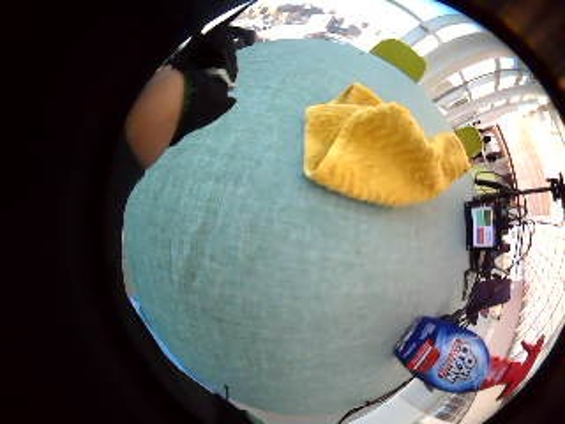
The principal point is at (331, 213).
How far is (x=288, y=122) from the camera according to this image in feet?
0.423

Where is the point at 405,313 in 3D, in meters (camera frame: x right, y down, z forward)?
(0.101, 0.136, 0.149)

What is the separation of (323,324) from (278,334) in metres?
0.045

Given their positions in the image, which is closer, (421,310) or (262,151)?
(262,151)

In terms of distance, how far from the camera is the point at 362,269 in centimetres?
13.5

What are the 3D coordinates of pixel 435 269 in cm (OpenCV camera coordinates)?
(16.6, 8.9, 18.1)

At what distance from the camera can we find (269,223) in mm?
111

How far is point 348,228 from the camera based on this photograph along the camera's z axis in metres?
0.137

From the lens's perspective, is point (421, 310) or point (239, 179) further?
point (421, 310)

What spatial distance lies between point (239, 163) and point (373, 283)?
175 mm

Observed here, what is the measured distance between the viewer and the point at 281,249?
0.111 meters

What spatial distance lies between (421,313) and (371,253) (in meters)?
0.152

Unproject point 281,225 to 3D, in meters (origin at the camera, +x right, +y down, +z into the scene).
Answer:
(-0.041, 0.009, 0.114)

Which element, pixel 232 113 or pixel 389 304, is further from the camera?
pixel 389 304

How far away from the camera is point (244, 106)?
0.113 metres

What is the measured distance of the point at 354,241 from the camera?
0.137 metres

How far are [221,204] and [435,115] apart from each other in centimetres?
55.3

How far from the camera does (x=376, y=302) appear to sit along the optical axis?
13.6 cm

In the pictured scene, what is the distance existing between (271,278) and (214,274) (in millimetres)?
50

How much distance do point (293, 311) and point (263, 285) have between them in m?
0.035

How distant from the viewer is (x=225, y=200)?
0.321 ft
